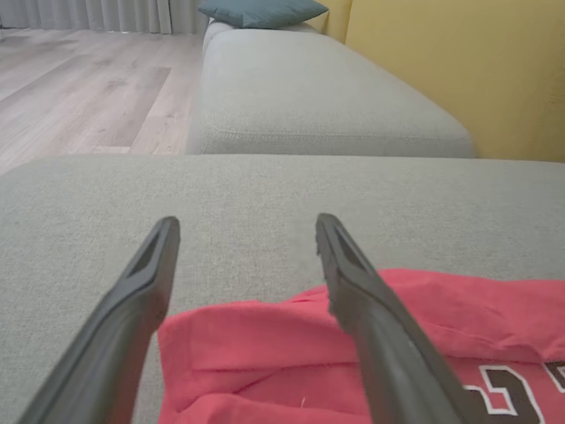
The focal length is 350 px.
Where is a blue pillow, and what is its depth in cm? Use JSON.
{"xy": [259, 7], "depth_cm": 157.2}
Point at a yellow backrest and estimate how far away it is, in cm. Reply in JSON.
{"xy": [501, 45], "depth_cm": 65.9}
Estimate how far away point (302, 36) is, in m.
1.38
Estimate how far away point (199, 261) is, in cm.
27.9
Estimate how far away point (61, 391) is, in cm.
5.5
